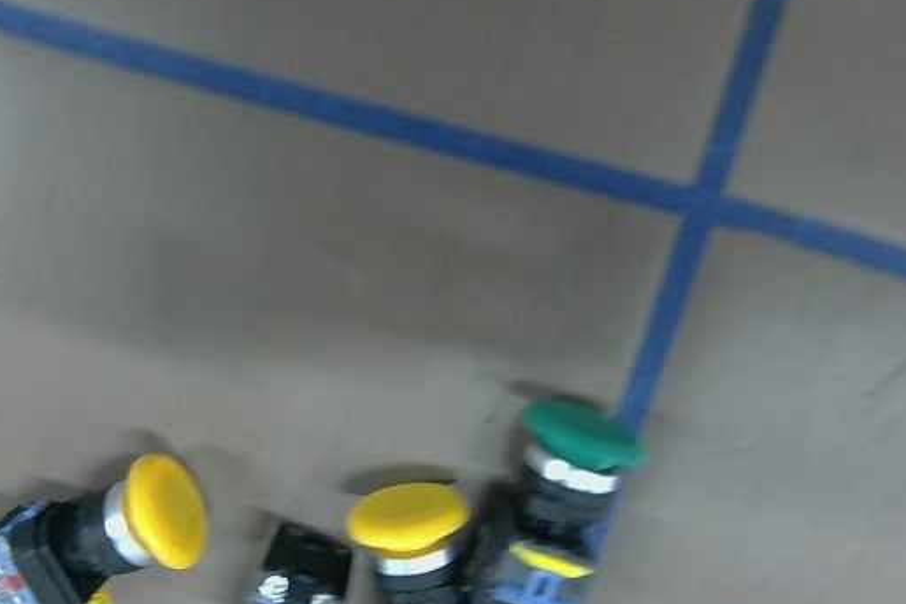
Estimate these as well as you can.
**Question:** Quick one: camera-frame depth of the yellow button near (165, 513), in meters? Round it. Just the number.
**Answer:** 0.26

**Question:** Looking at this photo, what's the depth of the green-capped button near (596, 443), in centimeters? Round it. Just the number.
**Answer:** 24

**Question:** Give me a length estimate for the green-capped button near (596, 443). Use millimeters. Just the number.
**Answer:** 36

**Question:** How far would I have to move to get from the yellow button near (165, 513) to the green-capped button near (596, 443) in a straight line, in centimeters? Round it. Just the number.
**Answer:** 14

